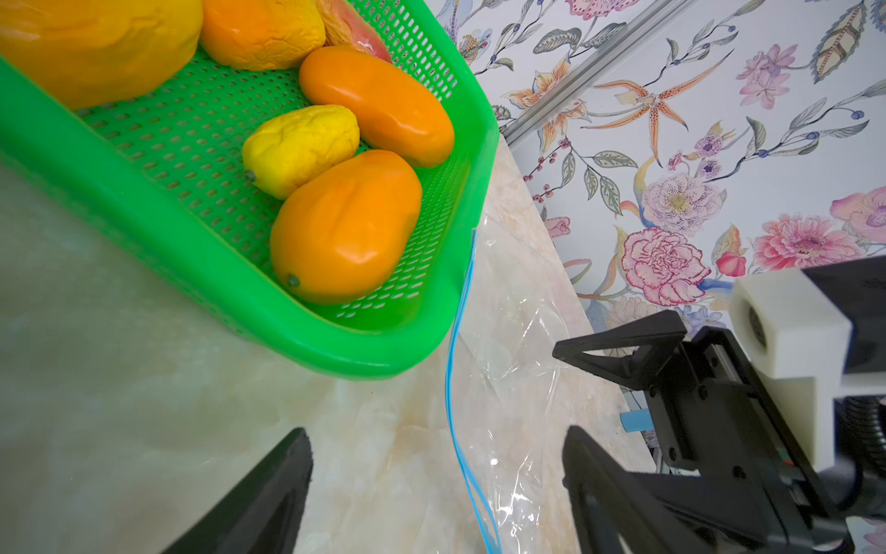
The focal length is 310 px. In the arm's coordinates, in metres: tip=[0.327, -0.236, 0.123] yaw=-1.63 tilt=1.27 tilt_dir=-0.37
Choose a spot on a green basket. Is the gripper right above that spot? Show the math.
Green basket: pixel (335, 355)
Where the gripper would land: (283, 480)
Error right in the picture ≈ -0.030 m (measured parallel to the ground, though from here the point appears right of the landing spot)
Error up in the picture ≈ 0.023 m
Picture right, in the arm's axes = (cos(yaw), sin(yaw)) = (cos(-1.63), sin(-1.63)) = (-0.059, -0.998)
Picture up, in the arm's axes = (-sin(yaw), cos(yaw)) = (0.998, -0.059)
Move = error right * picture right + error up * picture up = -0.030 * (-0.059, -0.998) + 0.023 * (0.998, -0.059) = (0.025, 0.029) m
Goal = tip + move = (0.327, -0.236) + (0.025, 0.029) = (0.352, -0.207) m
Length of the move = sqrt(0.025^2 + 0.029^2) = 0.038 m
Lined up (within 0.02 m)? 0.038 >= 0.02, so no
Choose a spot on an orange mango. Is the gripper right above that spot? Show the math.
Orange mango: pixel (346, 225)
Where the gripper would land: (283, 480)
Error right in the picture ≈ -0.029 m (measured parallel to the ground, though from here the point appears right of the landing spot)
Error up in the picture ≈ 0.097 m
Picture right, in the arm's axes = (cos(yaw), sin(yaw)) = (cos(-1.63), sin(-1.63)) = (-0.059, -0.998)
Picture up, in the arm's axes = (-sin(yaw), cos(yaw)) = (0.998, -0.059)
Move = error right * picture right + error up * picture up = -0.029 * (-0.059, -0.998) + 0.097 * (0.998, -0.059) = (0.099, 0.023) m
Goal = tip + move = (0.327, -0.236) + (0.099, 0.023) = (0.426, -0.213) m
Length of the move = sqrt(0.099^2 + 0.023^2) = 0.102 m
Lined up (within 0.02 m)? 0.102 >= 0.02, so no
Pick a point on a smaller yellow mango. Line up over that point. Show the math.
Smaller yellow mango: pixel (300, 148)
Where the gripper would land: (283, 480)
Error right in the picture ≈ -0.061 m (measured parallel to the ground, though from here the point appears right of the landing spot)
Error up in the picture ≈ 0.150 m
Picture right, in the arm's axes = (cos(yaw), sin(yaw)) = (cos(-1.63), sin(-1.63)) = (-0.059, -0.998)
Picture up, in the arm's axes = (-sin(yaw), cos(yaw)) = (0.998, -0.059)
Move = error right * picture right + error up * picture up = -0.061 * (-0.059, -0.998) + 0.150 * (0.998, -0.059) = (0.153, 0.052) m
Goal = tip + move = (0.327, -0.236) + (0.153, 0.052) = (0.480, -0.184) m
Length of the move = sqrt(0.153^2 + 0.052^2) = 0.162 m
Lined up before moving (within 0.02 m)? 0.162 >= 0.02, so no
